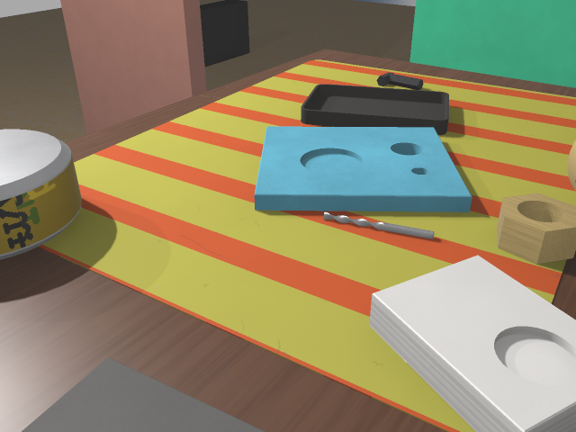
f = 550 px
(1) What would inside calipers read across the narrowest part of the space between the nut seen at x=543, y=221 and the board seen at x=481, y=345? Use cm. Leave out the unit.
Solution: 3
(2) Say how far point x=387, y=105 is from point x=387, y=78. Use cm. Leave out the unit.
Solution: 6
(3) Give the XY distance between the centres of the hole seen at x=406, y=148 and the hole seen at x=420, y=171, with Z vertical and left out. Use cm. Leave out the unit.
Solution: 3
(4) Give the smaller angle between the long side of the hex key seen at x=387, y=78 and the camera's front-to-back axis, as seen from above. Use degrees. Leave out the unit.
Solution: 50
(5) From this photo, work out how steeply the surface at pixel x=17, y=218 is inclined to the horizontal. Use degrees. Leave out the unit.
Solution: 90
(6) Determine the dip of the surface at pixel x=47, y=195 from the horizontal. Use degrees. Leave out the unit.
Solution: 90
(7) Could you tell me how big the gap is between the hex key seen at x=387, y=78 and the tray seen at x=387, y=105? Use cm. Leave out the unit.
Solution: 3
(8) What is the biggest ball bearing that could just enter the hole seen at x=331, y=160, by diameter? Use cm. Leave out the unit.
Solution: 4
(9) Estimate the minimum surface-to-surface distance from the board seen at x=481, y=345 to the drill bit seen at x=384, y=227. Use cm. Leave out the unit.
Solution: 4
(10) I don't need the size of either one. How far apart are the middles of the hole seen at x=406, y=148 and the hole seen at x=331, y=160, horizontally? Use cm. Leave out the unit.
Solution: 5
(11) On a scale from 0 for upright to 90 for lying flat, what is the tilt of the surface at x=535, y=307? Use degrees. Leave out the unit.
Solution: 90
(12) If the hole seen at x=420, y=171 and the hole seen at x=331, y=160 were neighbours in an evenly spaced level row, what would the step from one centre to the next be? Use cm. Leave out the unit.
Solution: 5
